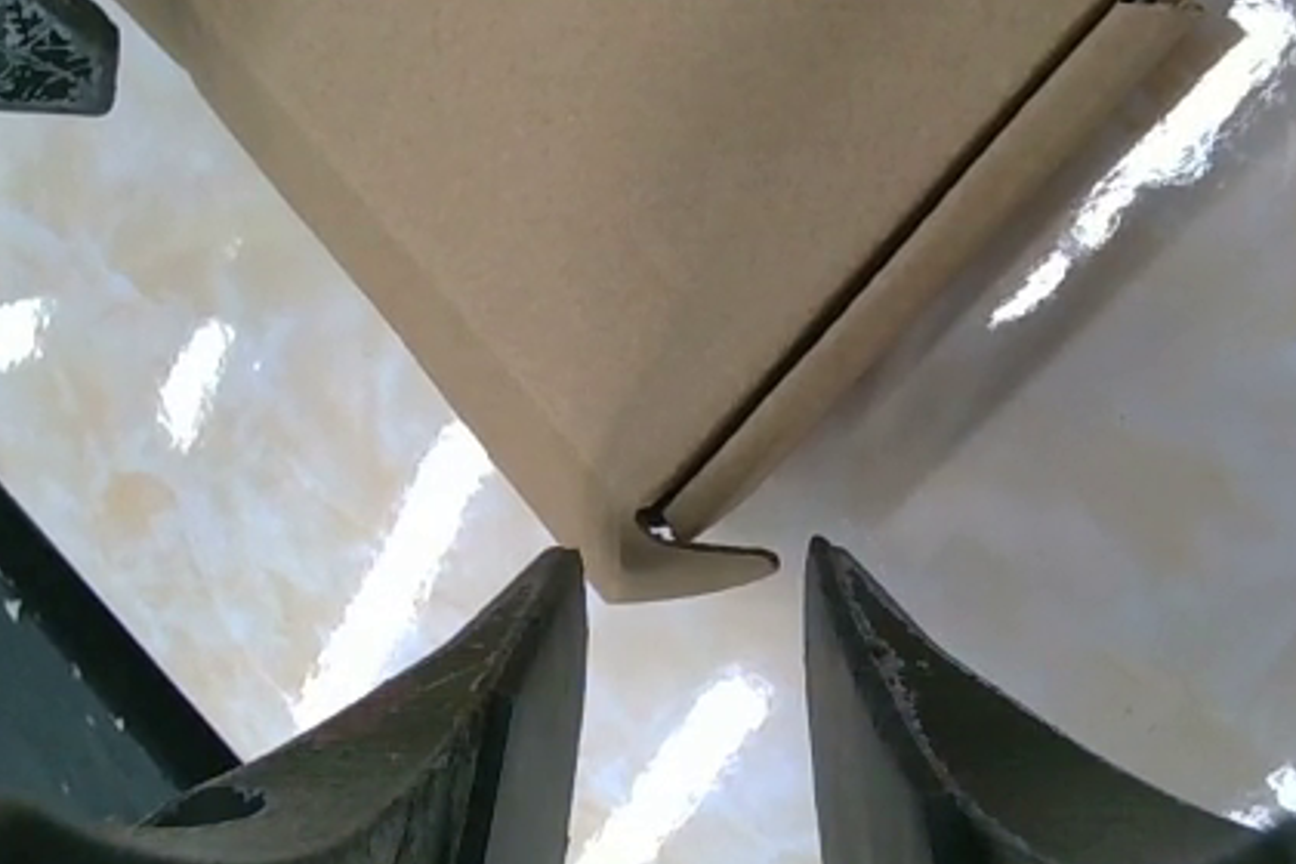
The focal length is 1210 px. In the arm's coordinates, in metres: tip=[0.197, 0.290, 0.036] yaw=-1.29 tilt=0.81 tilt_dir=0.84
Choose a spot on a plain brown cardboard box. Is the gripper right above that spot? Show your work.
Plain brown cardboard box: at (652, 4)
Going straight down, the gripper lands at: (725, 554)
Offset right in the image ≈ -0.003 m
Offset up in the image ≈ 0.066 m
Image right, in the arm's axes = (cos(yaw), sin(yaw)) = (cos(-1.29), sin(-1.29)) = (0.277, -0.961)
Image up, in the arm's axes = (-sin(yaw), cos(yaw)) = (0.961, 0.277)
Move = offset right · image right + offset up · image up = -0.003 · (0.277, -0.961) + 0.066 · (0.961, 0.277) = (0.063, 0.021) m
Goal = tip + move = (0.197, 0.290) + (0.063, 0.021) = (0.260, 0.311) m
Distance to move = √(0.063² + 0.021²) = 0.066 m
Lined up (within 0.02 m)? 0.066 ≥ 0.02, so no
